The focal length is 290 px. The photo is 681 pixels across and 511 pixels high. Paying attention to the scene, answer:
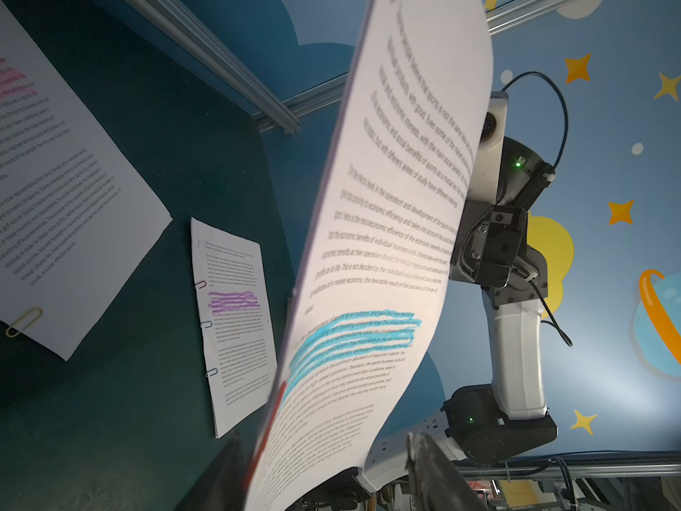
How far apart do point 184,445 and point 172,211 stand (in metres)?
0.281

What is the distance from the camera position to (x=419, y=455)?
3.41 inches

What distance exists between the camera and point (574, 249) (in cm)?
68.4

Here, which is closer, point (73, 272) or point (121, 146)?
point (73, 272)

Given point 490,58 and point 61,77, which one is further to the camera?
point 61,77

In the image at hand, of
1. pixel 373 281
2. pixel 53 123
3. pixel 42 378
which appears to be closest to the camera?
pixel 373 281

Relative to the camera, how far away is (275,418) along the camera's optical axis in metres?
0.076

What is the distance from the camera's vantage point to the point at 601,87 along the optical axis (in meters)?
0.640

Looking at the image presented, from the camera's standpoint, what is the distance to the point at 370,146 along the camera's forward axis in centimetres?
7.2

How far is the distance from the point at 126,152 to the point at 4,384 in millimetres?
249

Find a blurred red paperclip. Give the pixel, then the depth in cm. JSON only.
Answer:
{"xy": [275, 412], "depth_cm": 7.5}

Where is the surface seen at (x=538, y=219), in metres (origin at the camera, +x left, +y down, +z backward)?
(-0.460, -0.075, -0.692)

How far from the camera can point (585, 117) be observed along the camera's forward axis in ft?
2.137

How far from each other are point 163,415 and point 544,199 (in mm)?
819

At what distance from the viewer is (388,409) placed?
0.152 m

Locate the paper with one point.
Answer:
[323, 442]

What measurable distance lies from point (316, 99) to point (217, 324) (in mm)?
553

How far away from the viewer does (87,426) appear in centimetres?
23.4

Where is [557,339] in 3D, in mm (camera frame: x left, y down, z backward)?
(-536, 196, -714)
